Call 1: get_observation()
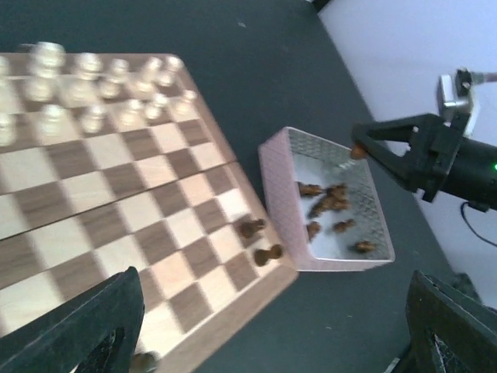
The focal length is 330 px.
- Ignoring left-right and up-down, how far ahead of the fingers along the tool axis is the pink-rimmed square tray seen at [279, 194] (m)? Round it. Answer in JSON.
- {"answer_m": 0.28}
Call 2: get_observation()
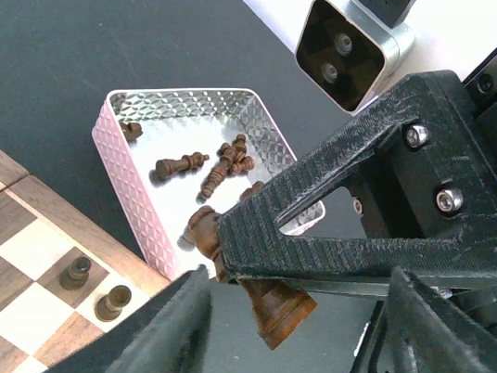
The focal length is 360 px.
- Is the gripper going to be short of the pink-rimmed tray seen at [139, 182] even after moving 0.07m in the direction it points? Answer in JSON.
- {"answer": true}
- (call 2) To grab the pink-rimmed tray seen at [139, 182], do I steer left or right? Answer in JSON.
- {"answer": "left"}
